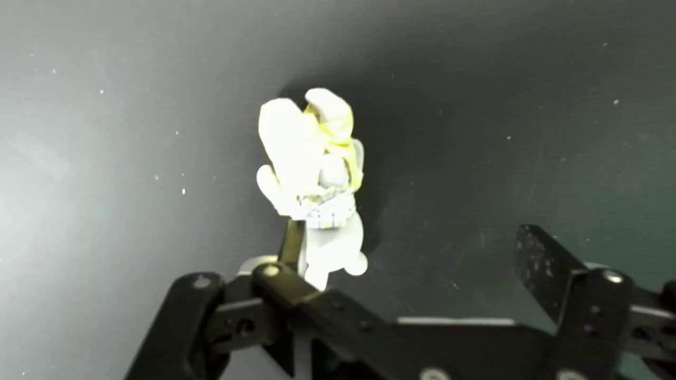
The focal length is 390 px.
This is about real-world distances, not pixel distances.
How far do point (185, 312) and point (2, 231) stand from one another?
142 millimetres

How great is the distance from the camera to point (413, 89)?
0.177 m

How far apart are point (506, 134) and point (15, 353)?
0.918 feet

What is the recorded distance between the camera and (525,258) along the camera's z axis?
152 millimetres

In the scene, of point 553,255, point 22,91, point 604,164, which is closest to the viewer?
point 553,255

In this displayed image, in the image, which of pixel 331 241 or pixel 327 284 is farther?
pixel 327 284

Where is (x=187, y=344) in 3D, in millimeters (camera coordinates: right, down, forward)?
(-34, 33, 85)

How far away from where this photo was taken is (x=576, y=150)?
7.99 inches

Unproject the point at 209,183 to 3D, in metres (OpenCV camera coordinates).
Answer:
(-0.061, -0.004, 0.181)

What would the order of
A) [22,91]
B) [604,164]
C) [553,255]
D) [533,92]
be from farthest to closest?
[604,164] → [533,92] → [22,91] → [553,255]

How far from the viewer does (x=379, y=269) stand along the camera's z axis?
21.8 cm

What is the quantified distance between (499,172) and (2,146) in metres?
0.227

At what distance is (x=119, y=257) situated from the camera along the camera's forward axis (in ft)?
0.626

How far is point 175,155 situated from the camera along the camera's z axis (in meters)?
0.173

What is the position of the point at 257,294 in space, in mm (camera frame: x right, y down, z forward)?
(-24, 30, 112)

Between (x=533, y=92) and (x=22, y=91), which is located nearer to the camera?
(x=22, y=91)

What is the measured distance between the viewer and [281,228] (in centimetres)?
19.7

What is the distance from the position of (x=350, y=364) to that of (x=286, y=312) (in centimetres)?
2.5

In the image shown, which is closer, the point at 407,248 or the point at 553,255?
the point at 553,255

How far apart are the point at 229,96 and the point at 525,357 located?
14.2 centimetres

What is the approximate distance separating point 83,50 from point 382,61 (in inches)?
4.72

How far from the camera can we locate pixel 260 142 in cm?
17.6

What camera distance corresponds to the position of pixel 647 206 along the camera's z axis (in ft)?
0.743
